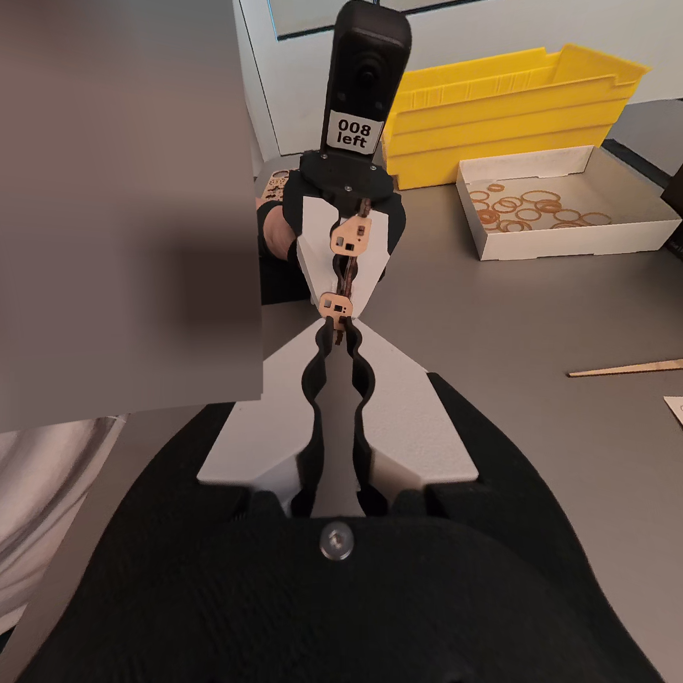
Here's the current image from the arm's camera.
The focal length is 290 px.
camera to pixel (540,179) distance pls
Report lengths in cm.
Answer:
roughly 40.4 cm
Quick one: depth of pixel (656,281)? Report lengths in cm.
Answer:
roughly 26.6 cm
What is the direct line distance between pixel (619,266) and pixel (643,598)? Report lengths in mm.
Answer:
roughly 277 mm
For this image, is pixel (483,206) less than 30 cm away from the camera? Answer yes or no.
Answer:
no
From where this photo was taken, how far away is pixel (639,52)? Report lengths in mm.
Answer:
roughly 2005 mm
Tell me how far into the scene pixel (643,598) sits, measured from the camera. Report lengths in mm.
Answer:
roughly 144 mm
